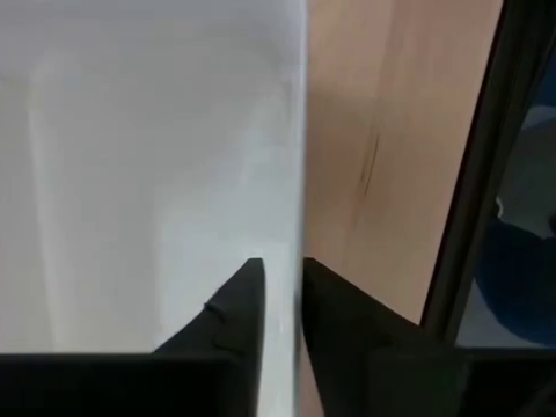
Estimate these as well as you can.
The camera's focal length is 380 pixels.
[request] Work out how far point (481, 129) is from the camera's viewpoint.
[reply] 20.2cm
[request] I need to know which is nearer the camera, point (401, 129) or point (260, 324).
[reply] point (260, 324)
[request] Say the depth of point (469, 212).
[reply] 21.0cm
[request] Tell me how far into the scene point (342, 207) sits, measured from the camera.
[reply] 21.4cm
